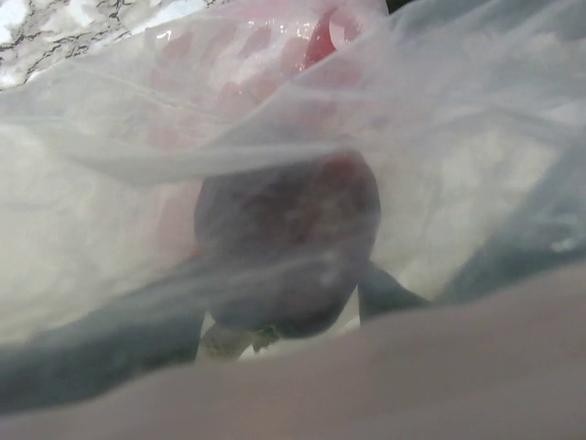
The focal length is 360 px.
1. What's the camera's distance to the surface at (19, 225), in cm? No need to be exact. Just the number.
20
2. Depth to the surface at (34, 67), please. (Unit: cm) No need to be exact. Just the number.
21
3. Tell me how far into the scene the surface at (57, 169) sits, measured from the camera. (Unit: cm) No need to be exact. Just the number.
21
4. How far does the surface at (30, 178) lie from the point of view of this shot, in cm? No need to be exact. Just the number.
20
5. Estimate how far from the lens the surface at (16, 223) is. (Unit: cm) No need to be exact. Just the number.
20
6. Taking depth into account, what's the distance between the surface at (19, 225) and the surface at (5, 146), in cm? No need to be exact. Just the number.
4
